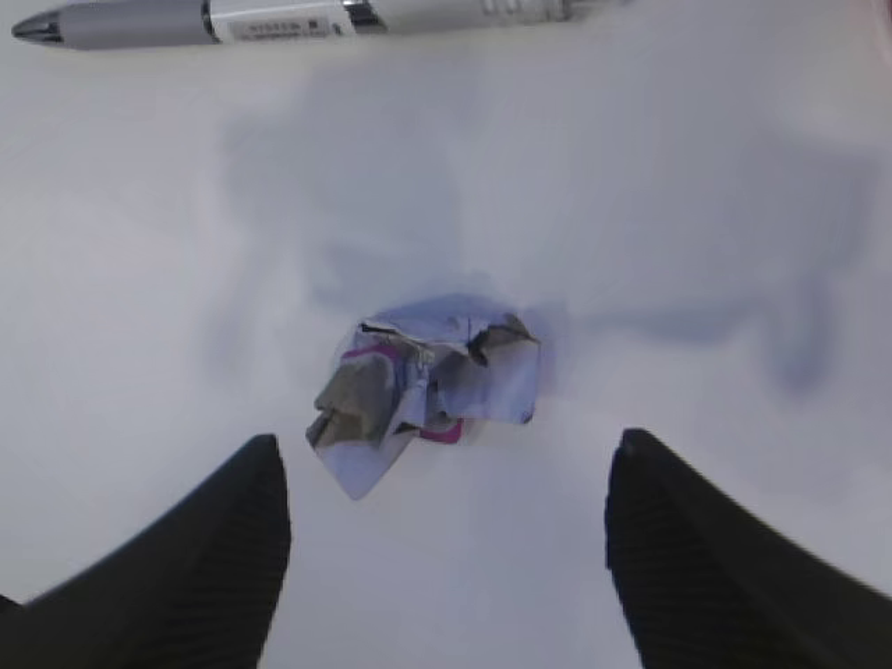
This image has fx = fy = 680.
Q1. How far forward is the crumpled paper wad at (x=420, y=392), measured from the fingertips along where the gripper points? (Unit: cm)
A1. Approx. 3.4 cm.

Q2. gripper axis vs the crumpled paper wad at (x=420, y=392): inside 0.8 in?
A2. Yes.

